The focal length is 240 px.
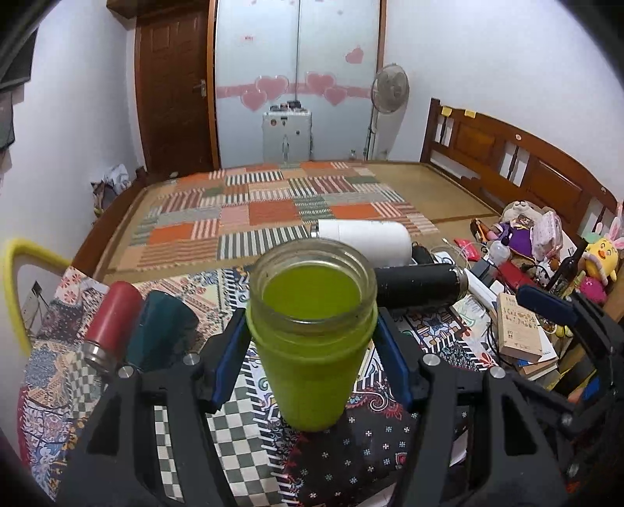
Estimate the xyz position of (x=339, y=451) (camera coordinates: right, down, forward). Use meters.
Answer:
(0.025, 0.184, 0.161)

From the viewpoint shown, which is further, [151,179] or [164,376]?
[151,179]

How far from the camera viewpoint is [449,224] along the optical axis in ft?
2.888

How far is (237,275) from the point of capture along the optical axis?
0.355 m

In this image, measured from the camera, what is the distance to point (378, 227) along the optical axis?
1.028 ft

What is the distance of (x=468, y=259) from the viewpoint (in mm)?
691

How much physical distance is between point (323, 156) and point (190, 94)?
1610 millimetres

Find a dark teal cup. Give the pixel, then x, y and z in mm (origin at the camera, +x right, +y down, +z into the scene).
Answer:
(164, 331), at (-151, 82, 200)

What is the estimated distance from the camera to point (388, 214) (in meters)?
0.902

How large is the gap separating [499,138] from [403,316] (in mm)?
1302

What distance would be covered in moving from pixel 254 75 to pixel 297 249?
6.882 ft

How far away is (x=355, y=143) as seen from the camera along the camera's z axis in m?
2.172

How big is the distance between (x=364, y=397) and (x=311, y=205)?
0.787 metres

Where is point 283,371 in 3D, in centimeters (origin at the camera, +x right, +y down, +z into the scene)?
(-1.2, 5.1, 9.3)

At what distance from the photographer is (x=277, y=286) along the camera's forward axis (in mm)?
105

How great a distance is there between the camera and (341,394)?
11.7cm

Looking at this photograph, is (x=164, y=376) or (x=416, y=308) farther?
(x=416, y=308)

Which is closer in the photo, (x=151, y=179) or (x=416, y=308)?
(x=416, y=308)

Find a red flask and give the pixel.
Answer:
(111, 323)
